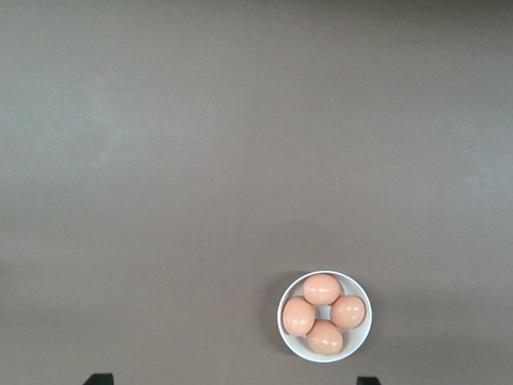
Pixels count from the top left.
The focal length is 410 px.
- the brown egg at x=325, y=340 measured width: 44mm
